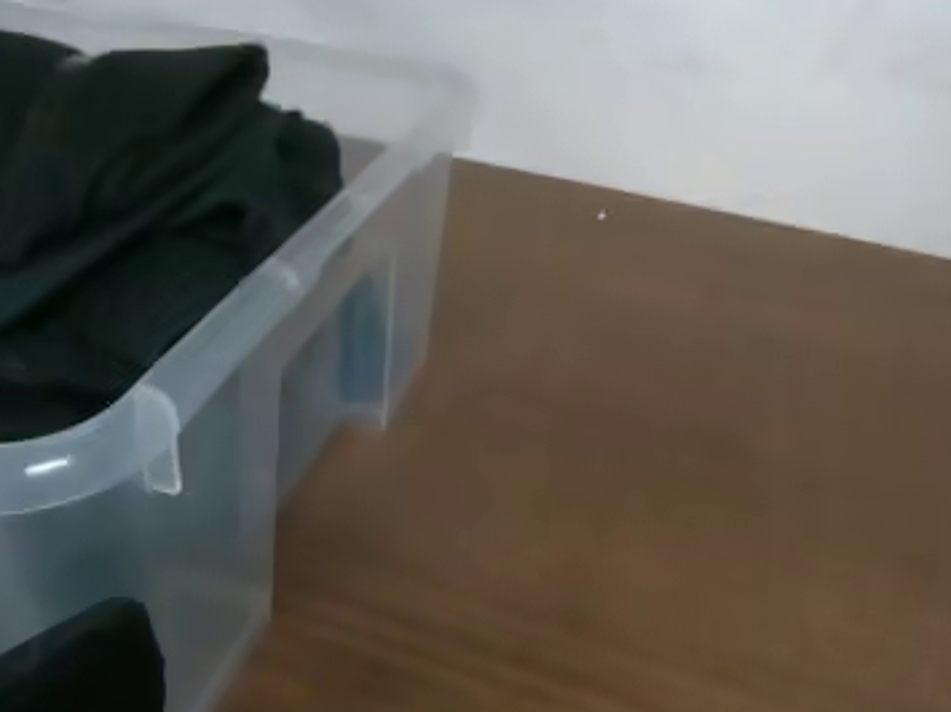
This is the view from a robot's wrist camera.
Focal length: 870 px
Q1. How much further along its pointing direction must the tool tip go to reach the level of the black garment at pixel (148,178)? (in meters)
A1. 0.158 m.

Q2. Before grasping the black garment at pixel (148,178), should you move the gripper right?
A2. No.

